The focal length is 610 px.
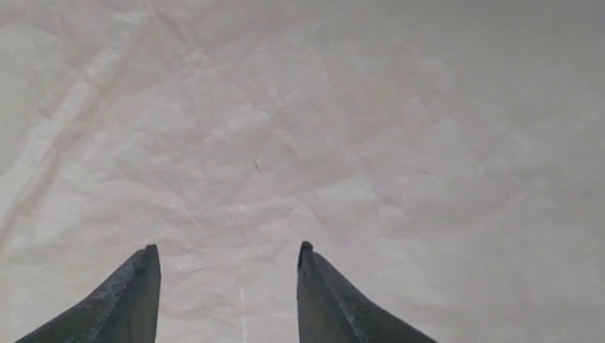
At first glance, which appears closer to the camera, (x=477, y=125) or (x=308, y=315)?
(x=308, y=315)

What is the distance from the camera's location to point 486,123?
0.25 metres

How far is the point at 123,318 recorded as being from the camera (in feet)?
0.31

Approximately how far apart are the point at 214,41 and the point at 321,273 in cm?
15.6

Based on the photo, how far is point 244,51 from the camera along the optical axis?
0.834ft

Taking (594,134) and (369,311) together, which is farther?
(594,134)

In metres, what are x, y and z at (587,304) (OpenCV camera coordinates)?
(0.112, 0.053, 0.253)

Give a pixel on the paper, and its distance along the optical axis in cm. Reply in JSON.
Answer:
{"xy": [221, 66], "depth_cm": 25.6}

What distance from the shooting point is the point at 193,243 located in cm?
27.0

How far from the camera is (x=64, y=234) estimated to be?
277 mm

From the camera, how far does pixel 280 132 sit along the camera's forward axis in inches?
10.14

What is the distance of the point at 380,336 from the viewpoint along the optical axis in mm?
92

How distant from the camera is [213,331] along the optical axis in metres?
0.28

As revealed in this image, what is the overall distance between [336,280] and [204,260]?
159 mm

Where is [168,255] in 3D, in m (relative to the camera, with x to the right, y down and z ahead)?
(-0.062, 0.038, 0.272)

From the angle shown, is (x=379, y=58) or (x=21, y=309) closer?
(x=379, y=58)

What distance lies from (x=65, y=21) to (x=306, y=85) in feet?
0.36

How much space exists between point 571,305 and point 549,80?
0.295 feet
